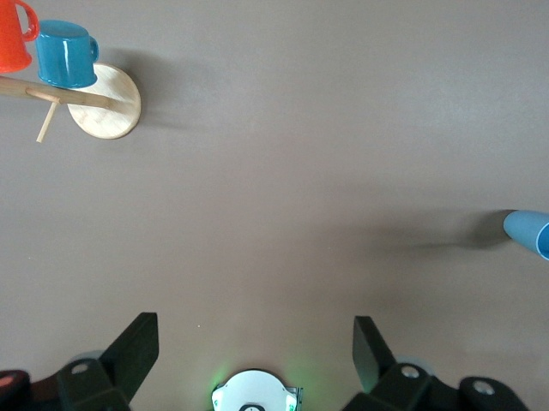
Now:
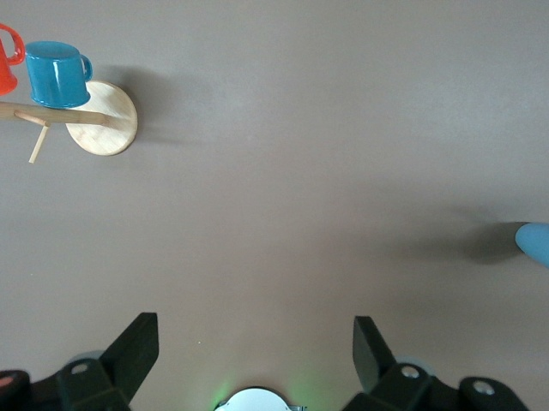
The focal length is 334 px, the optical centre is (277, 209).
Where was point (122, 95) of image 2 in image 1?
[126, 78]
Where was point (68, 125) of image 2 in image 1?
[70, 107]
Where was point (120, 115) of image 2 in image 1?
[124, 98]
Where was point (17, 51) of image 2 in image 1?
[31, 28]
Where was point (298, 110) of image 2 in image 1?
[300, 98]
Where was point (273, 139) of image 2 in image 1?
[275, 126]
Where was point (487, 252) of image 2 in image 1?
[477, 238]
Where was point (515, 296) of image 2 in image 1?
[502, 281]
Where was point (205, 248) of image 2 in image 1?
[206, 233]
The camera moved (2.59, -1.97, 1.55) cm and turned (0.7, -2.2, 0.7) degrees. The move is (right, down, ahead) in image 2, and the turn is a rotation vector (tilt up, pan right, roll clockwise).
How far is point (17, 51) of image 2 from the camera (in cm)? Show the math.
Match in image 1: (31, 28)
Lens distortion: small
Corrected for the turn = (31, 28) rotated by (-0.7, 2.2, -0.7) degrees = (50, 41)
Shift in x = 50 - 17 = 33 px
Pixels from centre = 50 - 277 = -227 px
Depth = (focal length * move right - pixels from centre * move ahead) / shift = (334 * 2.59 - (-227) * 1.55) / 33 = (865.06 - (-351.85)) / 33 = 1216.91 / 33 = 36.9 cm
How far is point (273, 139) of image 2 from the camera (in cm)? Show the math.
Match in image 1: (275, 126)
Lens distortion: small
Corrected for the turn = (275, 126) rotated by (-0.7, 2.2, -0.7) degrees = (287, 130)
Shift in x = 287 - 273 = 14 px
Pixels from centre = 287 - 277 = 10 px
Depth = (focal length * move right - pixels from centre * move ahead) / shift = (334 * 2.59 - 10 * 1.55) / 14 = (865.06 - 15.5) / 14 = 849.56 / 14 = 60.7 cm
